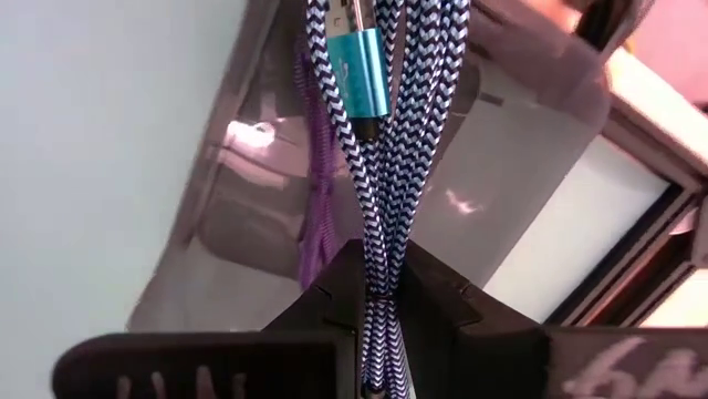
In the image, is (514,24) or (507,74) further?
(507,74)

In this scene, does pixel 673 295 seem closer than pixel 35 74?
No

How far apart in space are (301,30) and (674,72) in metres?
0.223

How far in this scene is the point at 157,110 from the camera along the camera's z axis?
0.606ft

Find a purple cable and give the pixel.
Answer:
[315,211]

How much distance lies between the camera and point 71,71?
0.565 feet

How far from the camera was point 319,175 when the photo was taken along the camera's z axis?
210 millimetres

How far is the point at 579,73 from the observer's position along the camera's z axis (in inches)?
7.14

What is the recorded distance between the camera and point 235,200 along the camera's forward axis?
0.212m

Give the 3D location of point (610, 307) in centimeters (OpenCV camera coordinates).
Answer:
(20.7, 8.7, 28.6)

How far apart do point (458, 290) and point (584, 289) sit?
0.876 ft

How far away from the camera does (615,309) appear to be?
287 millimetres

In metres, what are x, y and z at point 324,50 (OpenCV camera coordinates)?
(-0.005, -0.031, 0.075)

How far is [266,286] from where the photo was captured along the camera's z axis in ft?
0.786

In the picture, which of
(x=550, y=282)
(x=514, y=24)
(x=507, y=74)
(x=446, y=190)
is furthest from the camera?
(x=550, y=282)

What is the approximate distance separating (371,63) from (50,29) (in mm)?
174

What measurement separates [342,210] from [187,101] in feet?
0.335

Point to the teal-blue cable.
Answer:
(362, 78)

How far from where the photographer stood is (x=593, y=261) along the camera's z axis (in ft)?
0.895
